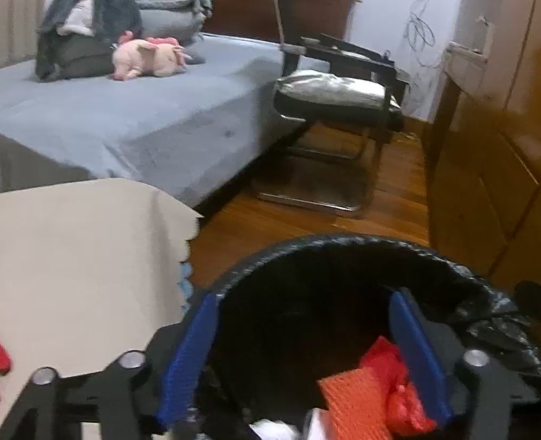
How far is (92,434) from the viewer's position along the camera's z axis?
17.3cm

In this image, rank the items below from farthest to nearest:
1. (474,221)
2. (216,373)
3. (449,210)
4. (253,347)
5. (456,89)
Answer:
(456,89) > (449,210) > (474,221) > (253,347) > (216,373)

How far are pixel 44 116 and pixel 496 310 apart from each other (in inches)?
41.03

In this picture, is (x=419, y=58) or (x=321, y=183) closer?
(x=321, y=183)

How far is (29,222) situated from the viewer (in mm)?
335

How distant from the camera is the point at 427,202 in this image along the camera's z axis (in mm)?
1488

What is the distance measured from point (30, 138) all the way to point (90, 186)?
49.1 cm

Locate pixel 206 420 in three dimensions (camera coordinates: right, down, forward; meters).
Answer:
(-0.046, 0.133, 0.187)

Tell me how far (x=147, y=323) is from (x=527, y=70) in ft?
3.008

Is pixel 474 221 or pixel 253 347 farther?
pixel 474 221

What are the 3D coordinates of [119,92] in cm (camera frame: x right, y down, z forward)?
(-48.7, -39.4, 90.7)

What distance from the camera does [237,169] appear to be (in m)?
1.196

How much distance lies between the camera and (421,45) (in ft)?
6.169

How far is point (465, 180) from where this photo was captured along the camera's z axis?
962mm

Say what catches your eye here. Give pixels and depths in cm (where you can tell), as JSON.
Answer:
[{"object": "beige-covered table", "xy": [79, 261], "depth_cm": 30.4}, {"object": "orange foam net", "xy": [360, 419]}, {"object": "white wad", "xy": [278, 438], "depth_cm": 29.5}, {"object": "red plastic bag", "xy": [397, 379], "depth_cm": 31.1}, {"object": "black bag", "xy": [336, 245], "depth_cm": 34.7}]

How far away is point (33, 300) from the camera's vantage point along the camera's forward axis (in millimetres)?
253

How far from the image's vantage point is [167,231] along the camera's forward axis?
0.417 metres

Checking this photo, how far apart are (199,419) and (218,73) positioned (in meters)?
1.256
